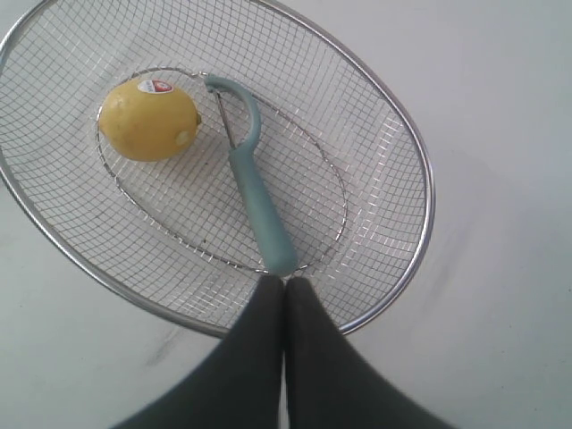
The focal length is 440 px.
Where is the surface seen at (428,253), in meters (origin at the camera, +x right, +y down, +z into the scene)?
(0.108, 0.044, 0.334)

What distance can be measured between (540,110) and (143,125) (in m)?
0.304

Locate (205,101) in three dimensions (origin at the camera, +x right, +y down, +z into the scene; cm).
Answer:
(-6.5, -7.6, 35.9)

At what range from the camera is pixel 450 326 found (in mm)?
323

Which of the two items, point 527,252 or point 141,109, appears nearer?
point 141,109

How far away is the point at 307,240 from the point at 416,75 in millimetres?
163

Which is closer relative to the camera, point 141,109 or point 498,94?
point 141,109

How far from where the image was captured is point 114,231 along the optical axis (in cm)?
33.9

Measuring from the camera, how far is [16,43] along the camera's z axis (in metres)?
0.329

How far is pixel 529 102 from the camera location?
357mm

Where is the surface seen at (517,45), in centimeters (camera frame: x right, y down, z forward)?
(19.2, -12.4, 36.7)

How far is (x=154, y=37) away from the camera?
363 millimetres

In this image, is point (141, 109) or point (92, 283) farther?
point (92, 283)

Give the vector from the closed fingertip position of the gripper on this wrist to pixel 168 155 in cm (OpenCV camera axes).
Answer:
(-8.2, -6.0, 19.0)

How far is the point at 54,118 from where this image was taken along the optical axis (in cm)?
35.7

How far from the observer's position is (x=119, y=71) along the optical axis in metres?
0.363

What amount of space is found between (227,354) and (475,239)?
0.299m

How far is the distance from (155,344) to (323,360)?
0.276 meters

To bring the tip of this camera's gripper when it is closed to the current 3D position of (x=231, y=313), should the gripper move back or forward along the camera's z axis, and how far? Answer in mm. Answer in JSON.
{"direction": "forward", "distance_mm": 206}

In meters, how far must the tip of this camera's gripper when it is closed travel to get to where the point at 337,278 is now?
0.216

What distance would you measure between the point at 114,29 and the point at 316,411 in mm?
370

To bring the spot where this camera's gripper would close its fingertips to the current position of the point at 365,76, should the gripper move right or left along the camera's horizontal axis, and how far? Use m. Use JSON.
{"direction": "right", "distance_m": 0.058}

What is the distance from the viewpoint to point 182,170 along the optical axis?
1.142 ft

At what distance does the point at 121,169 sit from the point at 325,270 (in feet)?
0.584

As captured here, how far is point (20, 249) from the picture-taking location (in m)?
0.337
